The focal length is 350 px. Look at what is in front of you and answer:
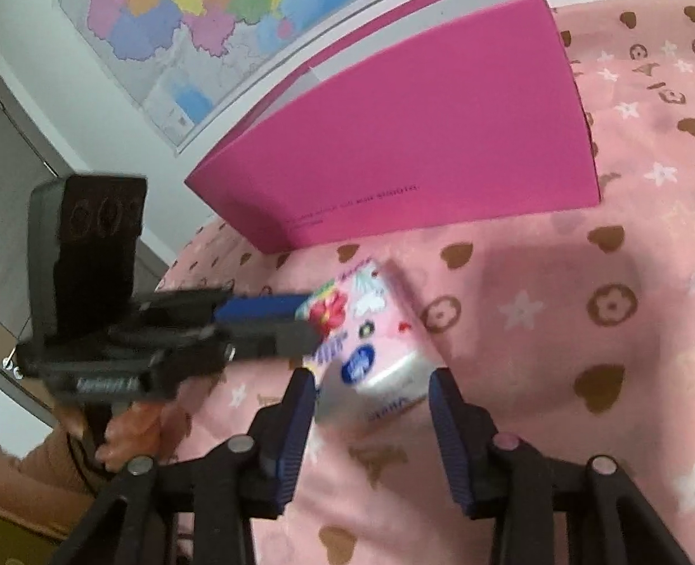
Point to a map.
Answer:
(204,3)

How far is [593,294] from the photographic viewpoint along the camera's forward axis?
111 mm

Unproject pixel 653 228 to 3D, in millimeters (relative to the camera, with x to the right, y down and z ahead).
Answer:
(133, -25, 105)

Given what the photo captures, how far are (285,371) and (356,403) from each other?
79 millimetres

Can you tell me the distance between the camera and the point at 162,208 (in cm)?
108.7

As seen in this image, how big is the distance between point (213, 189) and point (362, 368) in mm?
207

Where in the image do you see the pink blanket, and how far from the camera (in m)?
(663, 333), 0.081 m

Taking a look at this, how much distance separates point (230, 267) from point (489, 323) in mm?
295

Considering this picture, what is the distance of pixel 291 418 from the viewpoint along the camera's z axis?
8.8 cm

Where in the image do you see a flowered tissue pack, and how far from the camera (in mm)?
[367,333], 136 mm

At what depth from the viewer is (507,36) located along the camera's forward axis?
0.092 m

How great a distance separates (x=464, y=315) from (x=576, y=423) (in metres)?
0.071

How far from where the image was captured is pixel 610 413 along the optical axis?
0.080 metres

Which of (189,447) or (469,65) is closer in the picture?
(469,65)

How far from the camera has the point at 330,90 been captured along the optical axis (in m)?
0.146

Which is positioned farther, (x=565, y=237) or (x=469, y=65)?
(x=565, y=237)

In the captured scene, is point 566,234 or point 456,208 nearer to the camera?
point 566,234

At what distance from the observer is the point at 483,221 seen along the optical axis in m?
0.177

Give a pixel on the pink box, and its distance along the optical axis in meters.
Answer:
[428, 137], 0.149 meters

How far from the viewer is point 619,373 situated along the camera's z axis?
8.6 centimetres

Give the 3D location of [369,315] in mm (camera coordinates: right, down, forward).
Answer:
(9, 14, 142)
